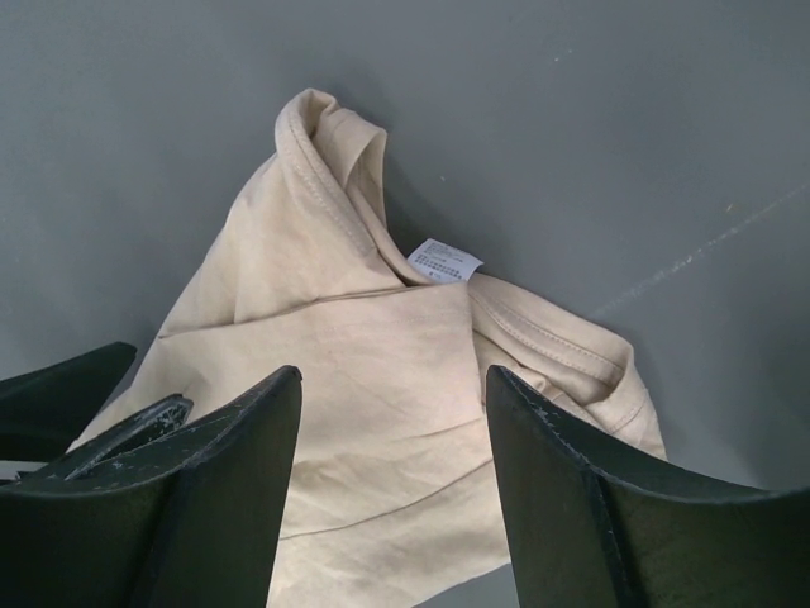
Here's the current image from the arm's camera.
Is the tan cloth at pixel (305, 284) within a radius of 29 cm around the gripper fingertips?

yes

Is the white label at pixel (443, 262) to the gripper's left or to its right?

right

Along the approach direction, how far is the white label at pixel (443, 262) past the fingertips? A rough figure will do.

about 9 cm

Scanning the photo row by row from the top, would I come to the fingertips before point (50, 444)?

yes

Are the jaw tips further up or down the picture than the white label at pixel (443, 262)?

down

